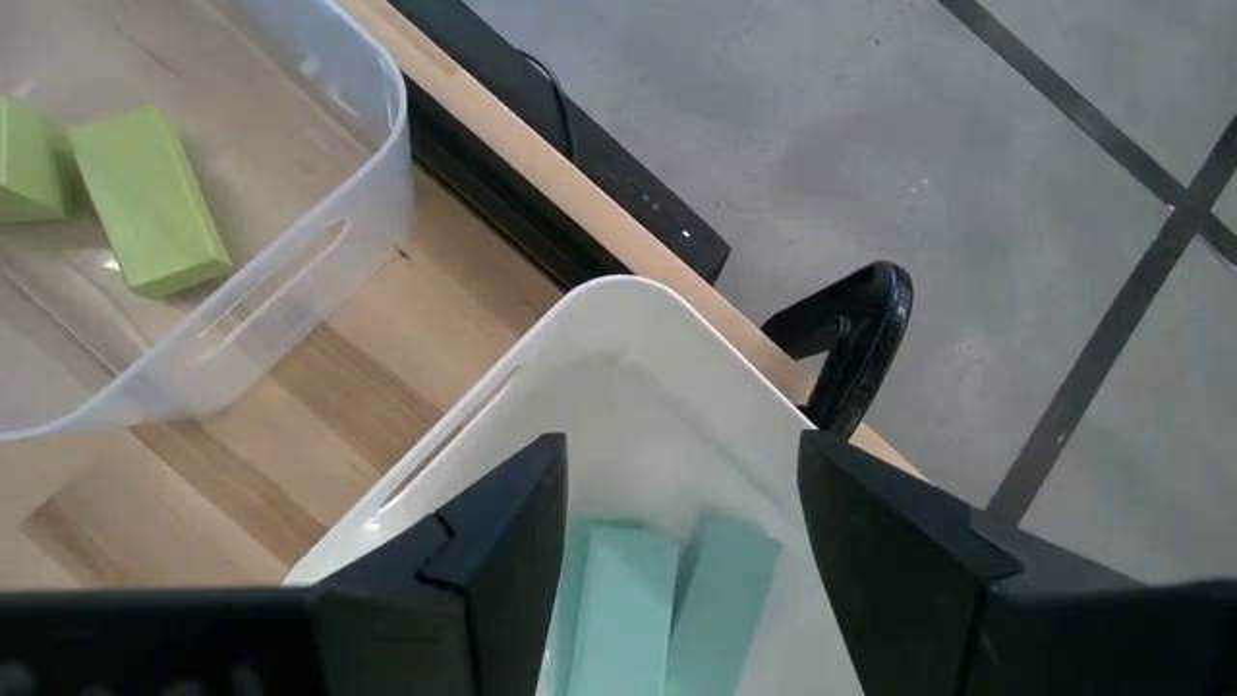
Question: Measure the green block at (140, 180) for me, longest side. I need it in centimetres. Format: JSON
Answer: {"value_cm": 6.6}

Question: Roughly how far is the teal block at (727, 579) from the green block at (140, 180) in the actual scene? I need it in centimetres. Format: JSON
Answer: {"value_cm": 25.5}

